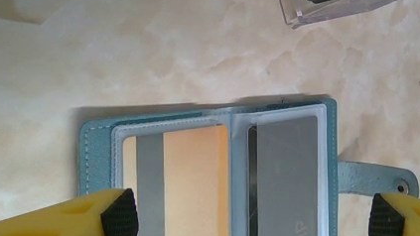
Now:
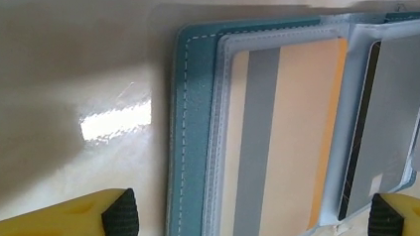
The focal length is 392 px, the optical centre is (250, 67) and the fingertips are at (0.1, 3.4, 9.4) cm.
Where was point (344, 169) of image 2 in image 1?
out of view
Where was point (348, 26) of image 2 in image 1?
[228, 116]
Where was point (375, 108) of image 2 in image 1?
[265, 182]
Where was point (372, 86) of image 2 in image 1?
[257, 163]
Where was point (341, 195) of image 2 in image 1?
out of view
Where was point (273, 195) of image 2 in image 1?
out of view
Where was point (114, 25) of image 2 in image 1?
[34, 124]
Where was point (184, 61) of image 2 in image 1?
[84, 146]
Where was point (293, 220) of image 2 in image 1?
out of view
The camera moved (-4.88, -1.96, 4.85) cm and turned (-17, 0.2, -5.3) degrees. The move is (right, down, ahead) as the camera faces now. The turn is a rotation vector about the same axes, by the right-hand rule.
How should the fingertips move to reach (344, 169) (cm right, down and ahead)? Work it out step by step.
Same point in image 1: out of view, so can't triangulate
Depth by eye ~ 17.1 cm
Right of the camera = (x - centre x) * depth / focal length = (344 - 250) * 17.1 / 392 = 4.1 cm
Down from the camera = (y - centre y) * depth / focal length = (169 - 67) * 17.1 / 392 = 4.4 cm
From the fingertips = (right, down, depth) - fingertips = (4.1, 4.4, 17.1) - (0.1, 3.4, 9.4) = (4.0, 1.0, 7.7) cm
Between the fingers? no
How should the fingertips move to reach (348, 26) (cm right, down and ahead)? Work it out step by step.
Same point in image 1: (228, 116)
Lens distortion: small
With the camera's turn undone = (228, 116) rotated by (17, -0.2, 5.3) degrees = (227, -3)
Shift in x = 227 - 348 = -121 px
Pixels from centre = 227 - 250 = -23 px
Depth = (focal length * move right - pixels from centre * move ahead) / shift = (392 * (-4.88) - (-23) * 4.85) / (-121) = (-1912.96 - (-111.55)) / (-121) = -1801.41 / (-121) = 14.9 cm
Right of the camera = (x - centre x) * depth / focal length = (348 - 250) * 14.9 / 392 = 3.7 cm
Down from the camera = (y - centre y) * depth / focal length = (26 - 67) * 14.9 / 392 = -1.6 cm
From the fingertips = (right, down, depth) - fingertips = (3.7, -1.6, 14.9) - (0.1, 3.4, 9.4) = (3.6, -5.0, 5.5) cm
Between the fingers? no
